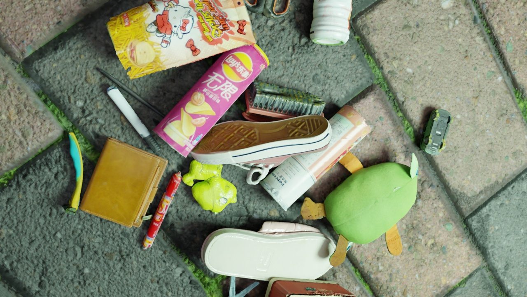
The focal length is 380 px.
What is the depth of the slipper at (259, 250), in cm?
70.6
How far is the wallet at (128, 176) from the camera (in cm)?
63.8
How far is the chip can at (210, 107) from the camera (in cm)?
61.8
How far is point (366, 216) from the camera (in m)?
0.673
